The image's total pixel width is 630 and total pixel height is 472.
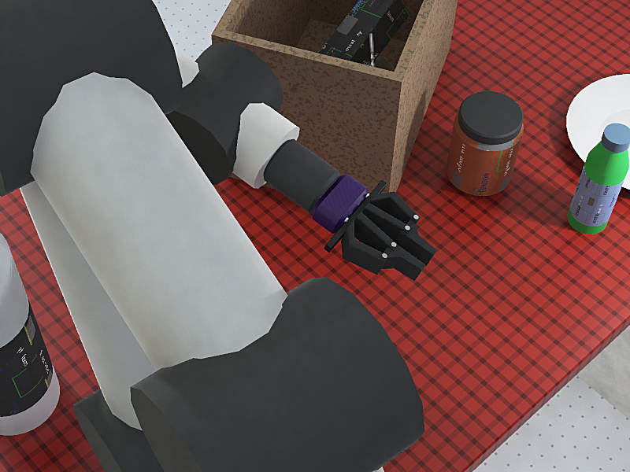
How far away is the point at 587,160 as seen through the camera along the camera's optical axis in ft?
3.685

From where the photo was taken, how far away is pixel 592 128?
4.198 feet

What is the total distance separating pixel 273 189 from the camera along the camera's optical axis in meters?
1.223

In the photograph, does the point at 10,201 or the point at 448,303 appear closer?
the point at 448,303

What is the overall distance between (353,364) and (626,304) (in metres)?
0.681

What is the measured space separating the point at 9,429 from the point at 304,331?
580mm

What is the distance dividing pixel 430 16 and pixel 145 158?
59.8cm

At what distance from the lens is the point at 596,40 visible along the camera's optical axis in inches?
54.50

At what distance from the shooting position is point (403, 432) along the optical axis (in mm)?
552

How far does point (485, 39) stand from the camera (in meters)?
1.382

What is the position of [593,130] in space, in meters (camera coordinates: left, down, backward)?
(-0.340, -0.129, -1.279)

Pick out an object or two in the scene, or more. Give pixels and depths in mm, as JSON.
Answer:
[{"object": "bottle", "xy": [601, 181], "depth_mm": 1119}]

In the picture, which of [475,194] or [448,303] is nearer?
[448,303]

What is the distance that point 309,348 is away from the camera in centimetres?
53.4

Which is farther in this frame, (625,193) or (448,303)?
(625,193)

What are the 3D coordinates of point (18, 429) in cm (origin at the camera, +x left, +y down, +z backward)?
(28.9, 18.9, -102.3)

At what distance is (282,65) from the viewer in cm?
106.0

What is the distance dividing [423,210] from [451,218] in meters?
0.034
